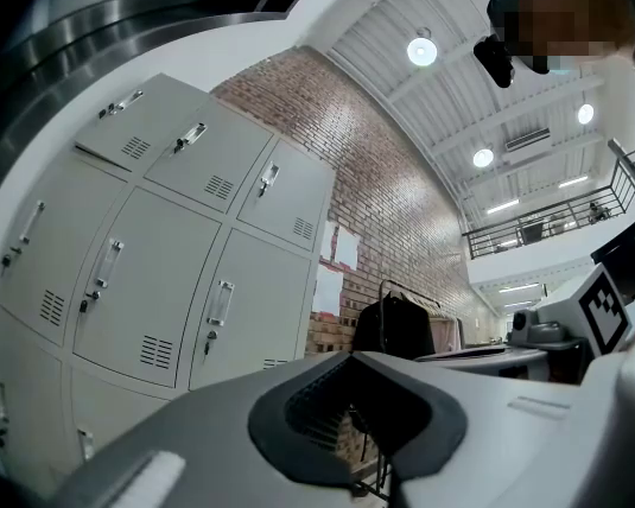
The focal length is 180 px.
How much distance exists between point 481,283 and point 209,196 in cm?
482.9

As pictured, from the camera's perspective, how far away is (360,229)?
4.780 feet

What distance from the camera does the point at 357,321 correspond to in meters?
1.168

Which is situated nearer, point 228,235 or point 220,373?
point 220,373

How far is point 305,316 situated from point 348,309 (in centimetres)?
69.3

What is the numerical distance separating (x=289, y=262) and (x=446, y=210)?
425.9cm

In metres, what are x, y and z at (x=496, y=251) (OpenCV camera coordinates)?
(4.275, -0.115, 3.050)

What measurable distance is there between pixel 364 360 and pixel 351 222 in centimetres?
139.1

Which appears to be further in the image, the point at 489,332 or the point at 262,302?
the point at 489,332

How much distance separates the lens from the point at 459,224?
392.7 centimetres

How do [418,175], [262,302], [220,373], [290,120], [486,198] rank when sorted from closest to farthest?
[220,373] < [262,302] < [290,120] < [418,175] < [486,198]

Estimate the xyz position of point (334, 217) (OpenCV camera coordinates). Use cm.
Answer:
(12.1, -27.3, 132.4)

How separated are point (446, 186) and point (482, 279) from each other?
9.050ft

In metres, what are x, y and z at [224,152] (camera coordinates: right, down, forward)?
(-0.307, -0.328, 0.521)

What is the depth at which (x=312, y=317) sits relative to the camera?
991 millimetres

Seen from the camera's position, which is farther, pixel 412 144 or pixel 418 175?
pixel 412 144

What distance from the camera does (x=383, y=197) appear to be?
1843 mm

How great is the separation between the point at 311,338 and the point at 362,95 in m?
3.920

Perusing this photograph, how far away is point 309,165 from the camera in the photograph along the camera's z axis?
2.354 feet

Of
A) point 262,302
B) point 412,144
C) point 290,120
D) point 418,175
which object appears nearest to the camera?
point 262,302

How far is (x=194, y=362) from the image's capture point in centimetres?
33.2

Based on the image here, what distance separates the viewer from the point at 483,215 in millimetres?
4305

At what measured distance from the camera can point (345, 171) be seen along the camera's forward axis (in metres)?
1.587
